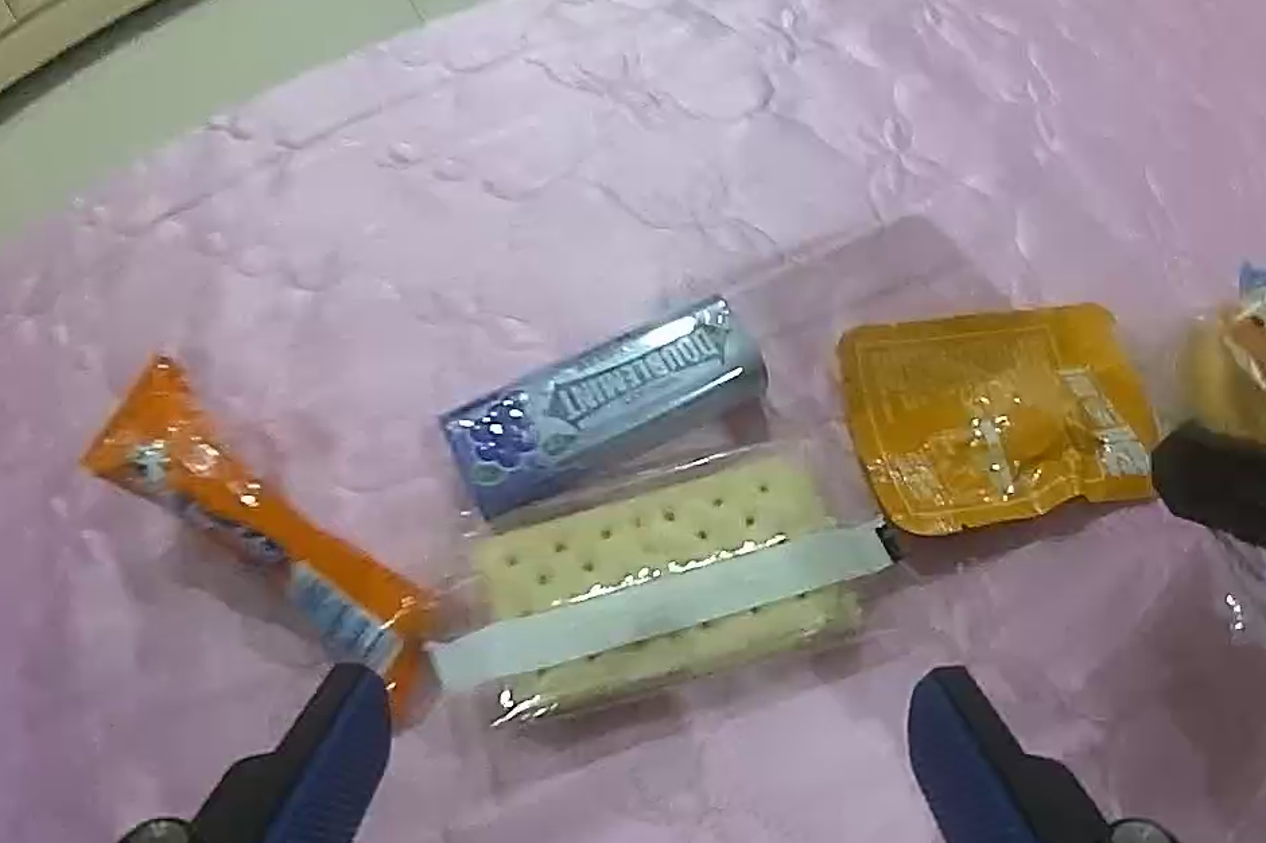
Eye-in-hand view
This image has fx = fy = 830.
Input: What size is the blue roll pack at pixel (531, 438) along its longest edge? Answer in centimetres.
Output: Roughly 7.7 cm.
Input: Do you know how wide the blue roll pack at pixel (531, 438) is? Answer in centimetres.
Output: It's about 2.8 cm across.
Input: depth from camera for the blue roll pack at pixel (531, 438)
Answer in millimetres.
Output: Somewhere near 192 mm.
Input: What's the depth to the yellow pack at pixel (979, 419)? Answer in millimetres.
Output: About 204 mm from the camera.
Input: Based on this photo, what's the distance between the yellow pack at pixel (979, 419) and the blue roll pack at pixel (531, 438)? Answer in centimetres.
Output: Around 11.5 cm, point to point.
